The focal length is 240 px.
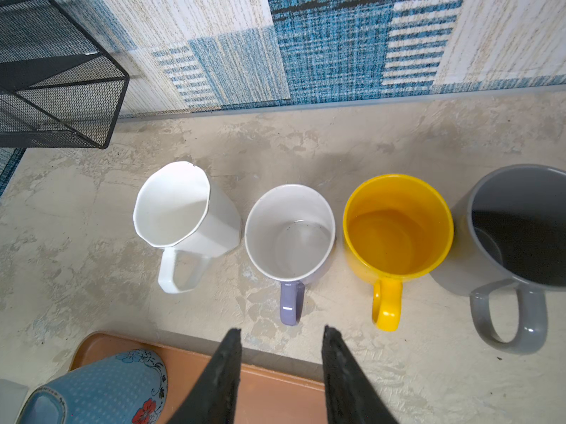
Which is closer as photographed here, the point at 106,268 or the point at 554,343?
the point at 554,343

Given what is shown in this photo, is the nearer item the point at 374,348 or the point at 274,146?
the point at 374,348

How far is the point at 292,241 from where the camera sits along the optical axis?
0.304 metres

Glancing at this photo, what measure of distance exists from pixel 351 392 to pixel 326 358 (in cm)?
2.4

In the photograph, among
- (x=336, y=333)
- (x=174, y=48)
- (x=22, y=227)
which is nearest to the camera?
(x=336, y=333)

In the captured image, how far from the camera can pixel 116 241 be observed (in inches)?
14.71

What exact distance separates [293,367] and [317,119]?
30.8 centimetres

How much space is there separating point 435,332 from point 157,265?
1.147 feet

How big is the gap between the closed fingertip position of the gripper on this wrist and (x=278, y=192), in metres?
0.162

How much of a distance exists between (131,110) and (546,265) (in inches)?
24.76

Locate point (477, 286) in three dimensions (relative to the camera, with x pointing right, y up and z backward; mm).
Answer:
(157, -56, -193)

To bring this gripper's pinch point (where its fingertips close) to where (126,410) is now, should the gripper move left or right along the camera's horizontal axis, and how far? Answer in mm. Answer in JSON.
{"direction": "left", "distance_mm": 143}

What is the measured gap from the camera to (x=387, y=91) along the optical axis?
14.25 inches

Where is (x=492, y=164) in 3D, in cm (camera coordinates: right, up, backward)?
(24.6, 5.2, -28.0)

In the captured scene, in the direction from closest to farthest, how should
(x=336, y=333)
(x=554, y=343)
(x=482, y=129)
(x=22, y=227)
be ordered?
1. (x=336, y=333)
2. (x=554, y=343)
3. (x=482, y=129)
4. (x=22, y=227)

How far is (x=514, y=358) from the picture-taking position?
0.726 ft

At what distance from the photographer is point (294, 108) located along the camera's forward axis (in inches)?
14.92

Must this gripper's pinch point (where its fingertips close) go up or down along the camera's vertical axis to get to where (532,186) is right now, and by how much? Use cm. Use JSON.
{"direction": "up", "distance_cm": 6.7}

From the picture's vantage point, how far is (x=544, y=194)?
17.5 centimetres

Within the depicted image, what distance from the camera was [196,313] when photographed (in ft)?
1.002

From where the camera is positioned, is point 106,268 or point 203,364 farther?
point 106,268

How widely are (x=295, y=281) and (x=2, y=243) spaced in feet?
1.883

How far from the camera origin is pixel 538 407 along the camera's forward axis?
0.681 feet

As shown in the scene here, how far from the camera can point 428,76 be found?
0.332 meters

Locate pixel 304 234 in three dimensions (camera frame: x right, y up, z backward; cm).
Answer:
(2.6, -2.6, -30.3)

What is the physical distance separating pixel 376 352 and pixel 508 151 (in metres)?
0.266

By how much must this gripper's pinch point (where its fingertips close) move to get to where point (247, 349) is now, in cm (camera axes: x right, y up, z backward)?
(-4.0, -9.9, -18.3)
